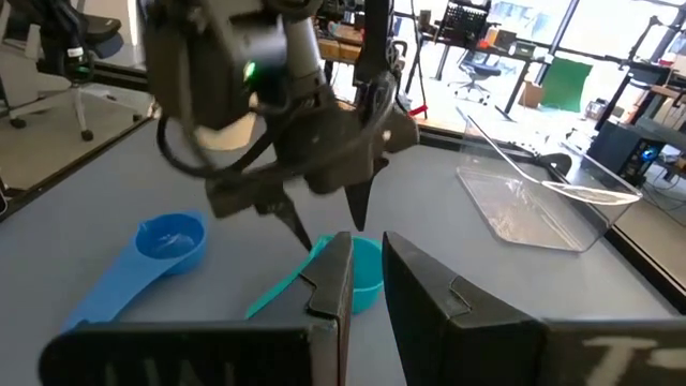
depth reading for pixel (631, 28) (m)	4.05
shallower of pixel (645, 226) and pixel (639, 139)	pixel (645, 226)
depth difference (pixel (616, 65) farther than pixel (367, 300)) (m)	3.91
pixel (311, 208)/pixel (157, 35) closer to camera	pixel (157, 35)
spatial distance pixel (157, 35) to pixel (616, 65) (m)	5.55
